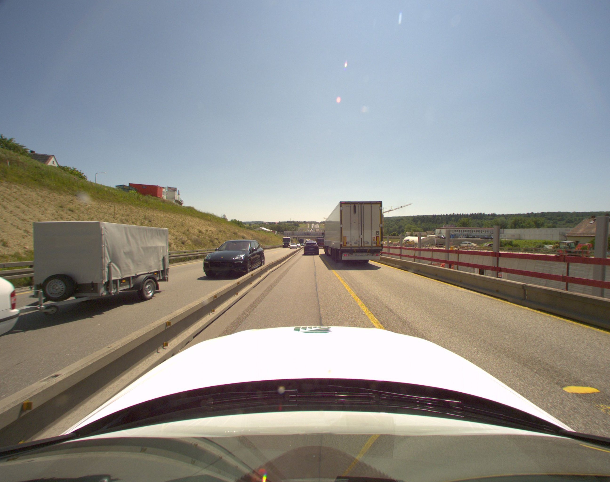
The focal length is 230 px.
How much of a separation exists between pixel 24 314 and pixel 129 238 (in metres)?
2.56

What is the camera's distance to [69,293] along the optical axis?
4.18 metres

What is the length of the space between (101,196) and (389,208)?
2946 centimetres

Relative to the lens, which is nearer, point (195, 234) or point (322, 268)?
point (322, 268)

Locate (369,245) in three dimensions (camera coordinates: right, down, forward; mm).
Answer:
(3565, 349, 13560)

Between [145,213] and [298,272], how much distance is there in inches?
1050

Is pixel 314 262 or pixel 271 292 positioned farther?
pixel 314 262

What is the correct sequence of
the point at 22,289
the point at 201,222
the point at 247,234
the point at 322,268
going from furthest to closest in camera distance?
1. the point at 247,234
2. the point at 201,222
3. the point at 322,268
4. the point at 22,289

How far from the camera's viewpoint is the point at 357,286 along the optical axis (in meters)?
7.59

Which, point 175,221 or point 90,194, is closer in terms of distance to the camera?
point 90,194

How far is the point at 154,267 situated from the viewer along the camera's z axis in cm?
670

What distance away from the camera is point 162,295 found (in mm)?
6617

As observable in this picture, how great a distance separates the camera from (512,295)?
577 centimetres

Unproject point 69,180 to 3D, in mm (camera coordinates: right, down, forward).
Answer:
(-23398, -5694, 22284)

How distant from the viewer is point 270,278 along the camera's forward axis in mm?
9605

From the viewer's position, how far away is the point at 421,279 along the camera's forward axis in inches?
355

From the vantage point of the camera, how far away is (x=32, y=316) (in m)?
3.52

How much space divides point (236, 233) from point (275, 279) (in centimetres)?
4827

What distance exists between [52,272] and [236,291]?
342cm

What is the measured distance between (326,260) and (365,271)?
7359mm

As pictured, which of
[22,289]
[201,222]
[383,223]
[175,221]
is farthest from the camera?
[201,222]

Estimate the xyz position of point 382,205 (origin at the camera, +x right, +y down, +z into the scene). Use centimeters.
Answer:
(441, -205, 1369)

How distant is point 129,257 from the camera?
5.72 meters
